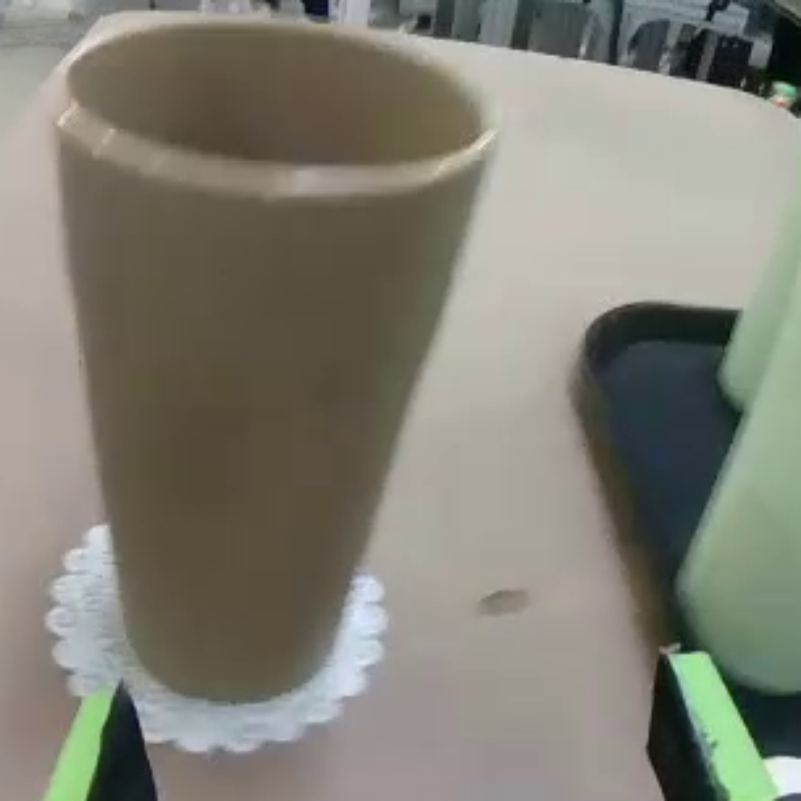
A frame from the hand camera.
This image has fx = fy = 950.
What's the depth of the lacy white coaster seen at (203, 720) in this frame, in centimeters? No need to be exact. 24 centimeters.
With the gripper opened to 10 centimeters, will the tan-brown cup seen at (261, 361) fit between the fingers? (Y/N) Y.
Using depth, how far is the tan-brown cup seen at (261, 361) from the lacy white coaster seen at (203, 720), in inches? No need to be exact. 5 inches.
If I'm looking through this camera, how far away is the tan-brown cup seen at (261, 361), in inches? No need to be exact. 7 inches.
